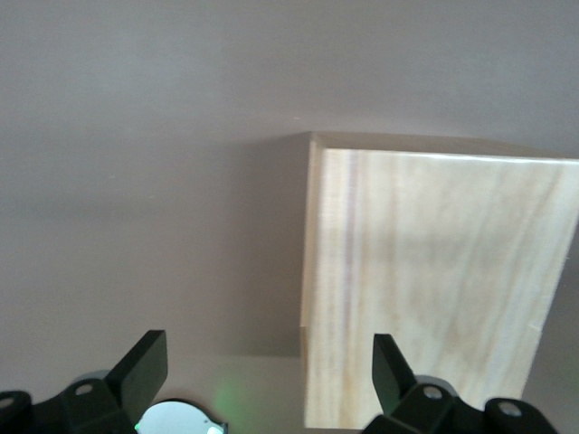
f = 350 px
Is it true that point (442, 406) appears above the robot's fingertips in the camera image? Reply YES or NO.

NO

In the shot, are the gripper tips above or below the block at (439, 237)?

below

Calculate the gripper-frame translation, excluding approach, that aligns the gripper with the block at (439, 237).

15.8 centimetres to the right, then 2.9 centimetres up

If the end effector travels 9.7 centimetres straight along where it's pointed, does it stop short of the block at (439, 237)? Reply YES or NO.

YES

